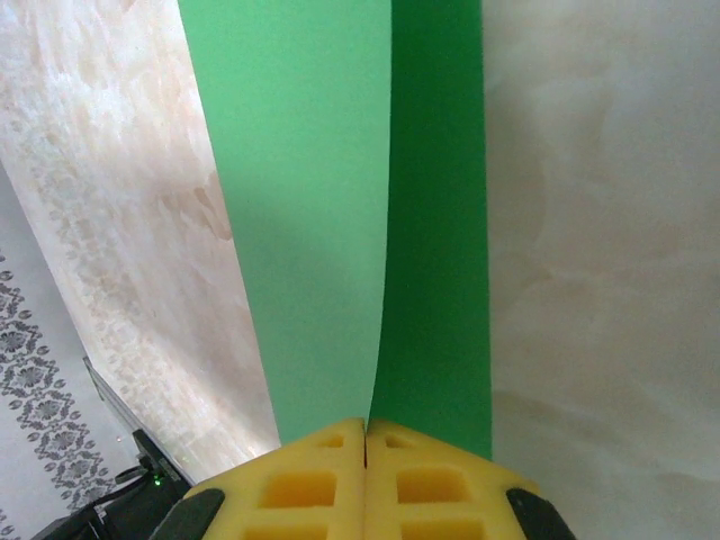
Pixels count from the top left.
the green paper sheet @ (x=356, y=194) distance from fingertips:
56 mm.
